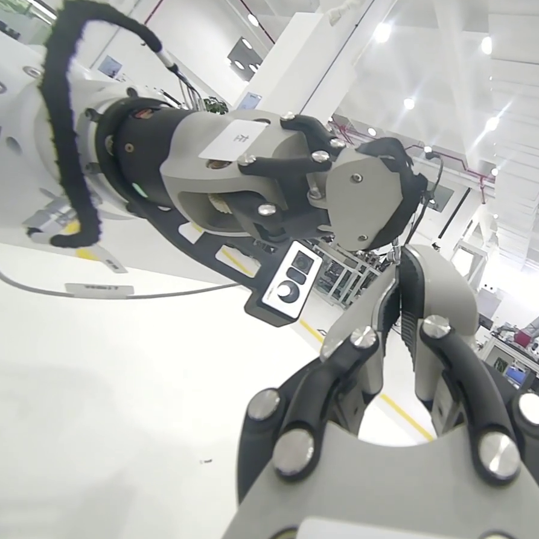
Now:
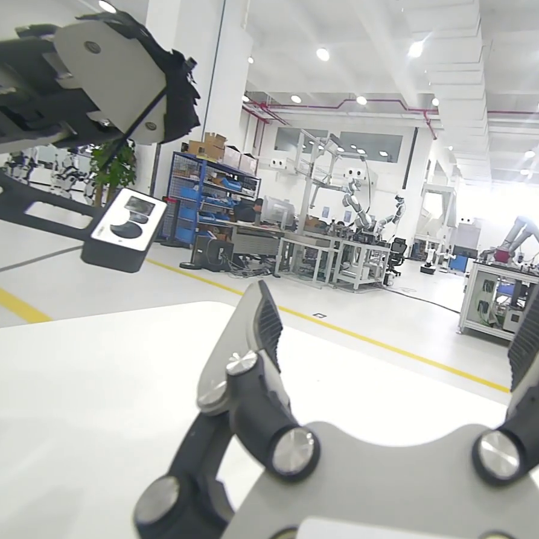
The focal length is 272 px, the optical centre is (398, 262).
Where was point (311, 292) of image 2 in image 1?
[322, 306]
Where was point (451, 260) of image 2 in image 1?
hidden
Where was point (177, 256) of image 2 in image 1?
hidden
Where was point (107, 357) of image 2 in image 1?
[136, 325]
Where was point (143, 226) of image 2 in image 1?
moved
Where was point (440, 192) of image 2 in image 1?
[473, 252]
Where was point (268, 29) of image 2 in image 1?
[370, 71]
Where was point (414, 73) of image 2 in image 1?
[484, 142]
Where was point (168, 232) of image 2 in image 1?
hidden
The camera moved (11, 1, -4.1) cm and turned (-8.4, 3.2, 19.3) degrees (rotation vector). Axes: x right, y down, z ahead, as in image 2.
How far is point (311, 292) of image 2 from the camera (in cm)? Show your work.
Same point in image 1: (322, 306)
Lens distortion: small
Without the rotation = (322, 306) rotated by (8.4, -3.2, -19.3) degrees = (320, 292)
Parallax in x = 320 - 311 = 9 px, too small to triangulate
Depth by eye ≈ 372.1 cm
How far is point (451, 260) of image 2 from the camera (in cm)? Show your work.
Same point in image 1: hidden, so can't triangulate
Depth by eye ≈ 676.7 cm
